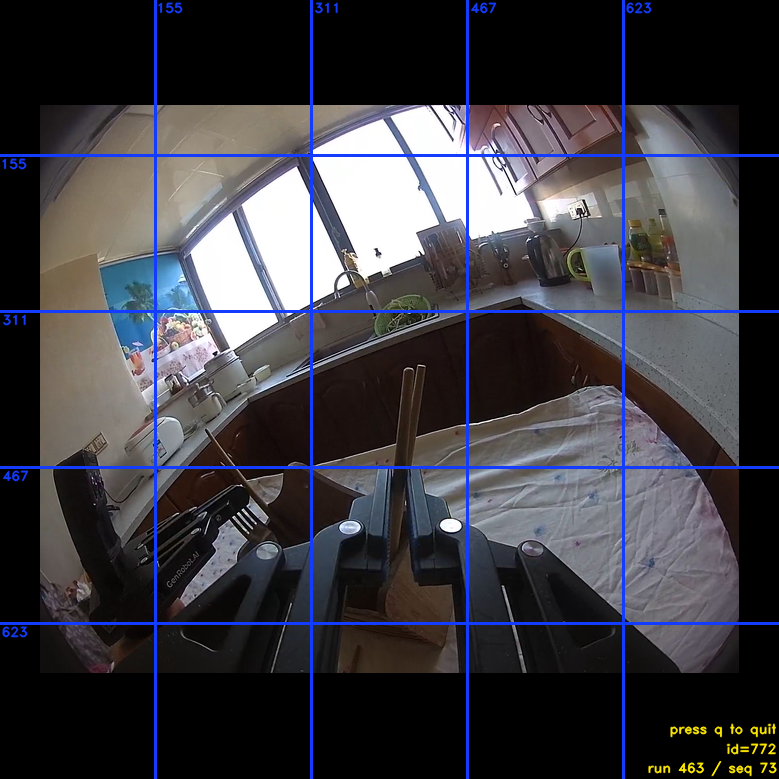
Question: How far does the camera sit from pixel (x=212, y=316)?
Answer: About 184 cm.

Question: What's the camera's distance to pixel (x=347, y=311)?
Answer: About 156 cm.

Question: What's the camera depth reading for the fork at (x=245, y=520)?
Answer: About 19 cm.

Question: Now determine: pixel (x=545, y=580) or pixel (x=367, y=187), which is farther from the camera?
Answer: Pixel (x=367, y=187).

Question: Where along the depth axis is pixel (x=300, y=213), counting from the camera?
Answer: About 145 cm.

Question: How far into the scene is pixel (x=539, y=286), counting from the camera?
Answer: About 95 cm.

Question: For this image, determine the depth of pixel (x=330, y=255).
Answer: About 160 cm.

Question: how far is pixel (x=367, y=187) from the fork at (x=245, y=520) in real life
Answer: About 191 cm.

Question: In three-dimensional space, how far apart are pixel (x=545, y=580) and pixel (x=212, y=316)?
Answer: About 255 cm.

